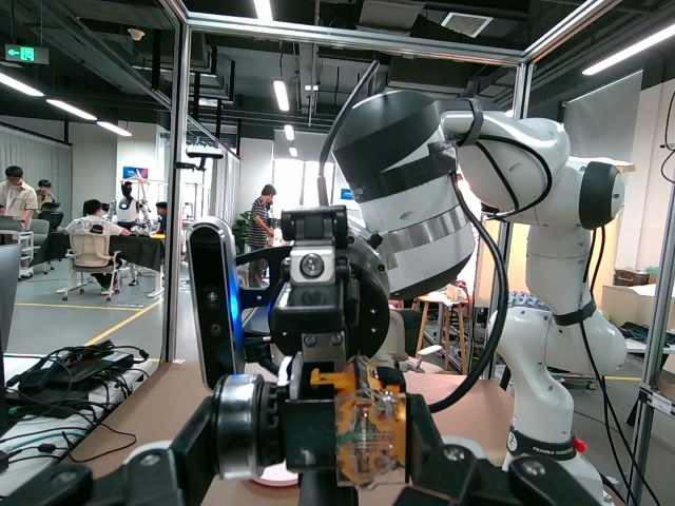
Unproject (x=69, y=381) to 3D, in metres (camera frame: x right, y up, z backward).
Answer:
(-0.741, -0.337, -1.104)

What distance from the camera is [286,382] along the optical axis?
0.555 feet

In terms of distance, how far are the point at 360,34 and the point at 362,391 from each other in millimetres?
1563

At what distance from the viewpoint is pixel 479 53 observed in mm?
1467

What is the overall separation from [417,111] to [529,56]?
1341mm

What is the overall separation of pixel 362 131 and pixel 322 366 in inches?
9.93

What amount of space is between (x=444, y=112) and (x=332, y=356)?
0.401 metres

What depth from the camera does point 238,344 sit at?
0.777 feet

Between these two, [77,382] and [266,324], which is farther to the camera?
[77,382]

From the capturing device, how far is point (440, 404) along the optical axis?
15.50 inches

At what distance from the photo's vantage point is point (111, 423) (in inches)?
40.23

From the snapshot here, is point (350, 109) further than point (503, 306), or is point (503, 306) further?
point (350, 109)

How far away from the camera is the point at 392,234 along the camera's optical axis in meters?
0.369

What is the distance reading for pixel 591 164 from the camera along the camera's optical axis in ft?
1.849

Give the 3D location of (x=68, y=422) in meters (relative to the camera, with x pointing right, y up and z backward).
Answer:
(-0.665, -0.401, -0.987)

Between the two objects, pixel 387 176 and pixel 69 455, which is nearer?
pixel 387 176

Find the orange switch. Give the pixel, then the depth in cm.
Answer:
[368, 435], 13.6 cm

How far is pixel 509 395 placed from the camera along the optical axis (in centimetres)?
139.3
